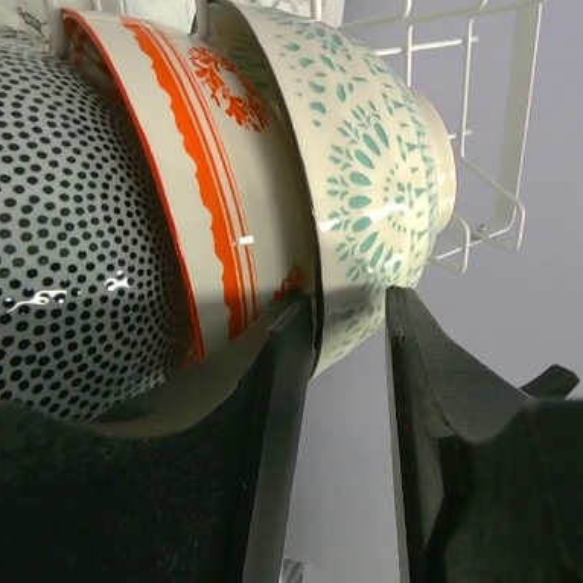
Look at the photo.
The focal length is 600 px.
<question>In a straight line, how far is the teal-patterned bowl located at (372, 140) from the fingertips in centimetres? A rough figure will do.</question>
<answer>4 centimetres</answer>
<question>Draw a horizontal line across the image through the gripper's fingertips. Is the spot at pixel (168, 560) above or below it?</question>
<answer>below</answer>
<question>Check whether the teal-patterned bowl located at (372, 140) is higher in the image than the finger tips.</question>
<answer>yes</answer>
